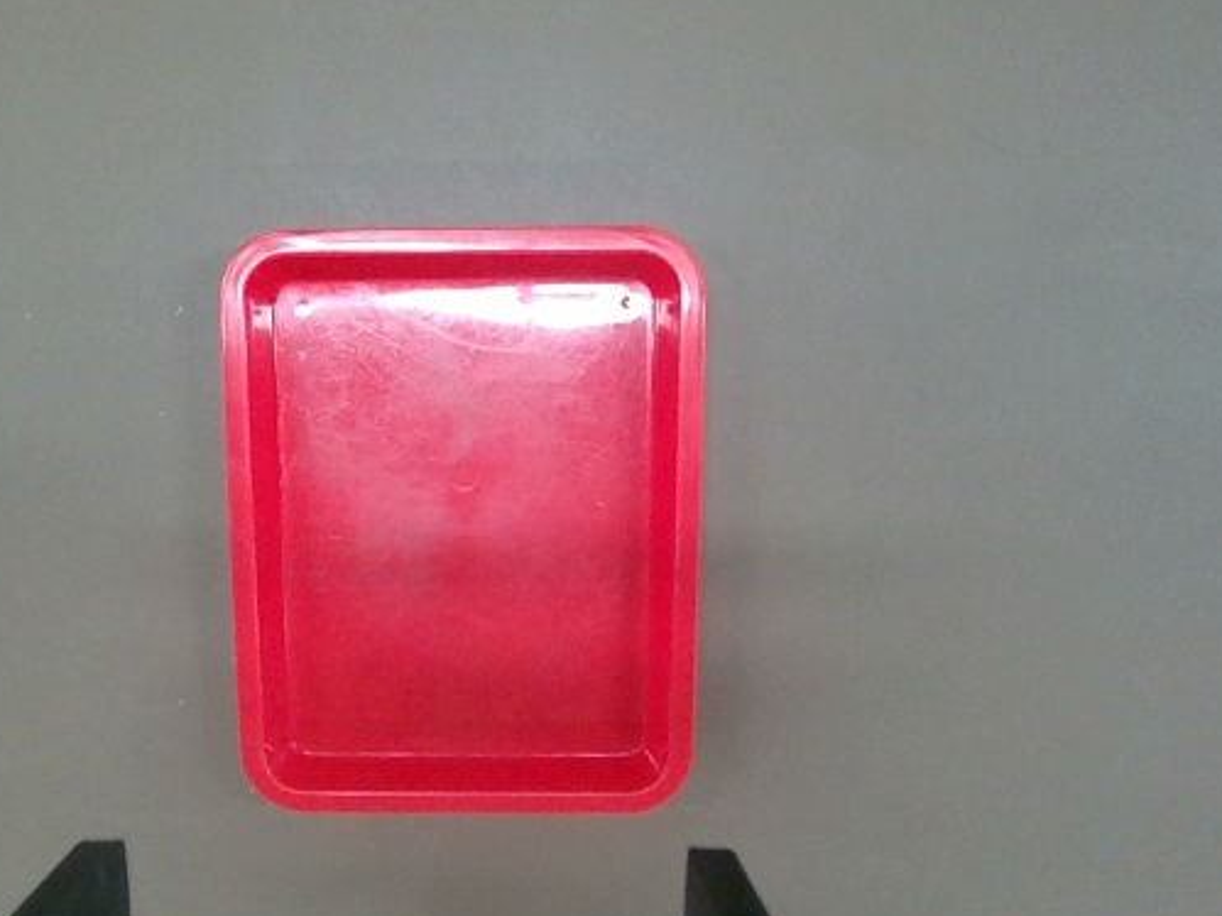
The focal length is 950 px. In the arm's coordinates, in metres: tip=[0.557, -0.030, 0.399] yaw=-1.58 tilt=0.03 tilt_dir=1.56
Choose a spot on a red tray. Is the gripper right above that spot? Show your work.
Red tray: at (461, 520)
Spot straight below the gripper: (475, 545)
Error right in the image ≈ -0.007 m
Error up in the image ≈ 0.015 m
Image right, in the arm's axes = (cos(yaw), sin(yaw)) = (cos(-1.58), sin(-1.58)) = (-0.009, -1.000)
Image up, in the arm's axes = (-sin(yaw), cos(yaw)) = (1.000, -0.009)
Move = error right * image right + error up * image up = -0.007 * (-0.009, -1.000) + 0.015 * (1.000, -0.009) = (0.015, 0.007) m
Goal = tip + move = (0.557, -0.030) + (0.015, 0.007) = (0.572, -0.023) m
Length of the move = sqrt(0.015^2 + 0.007^2) = 0.017 m
Lined up (within 0.02 m)? 0.017 < 0.02, so yes
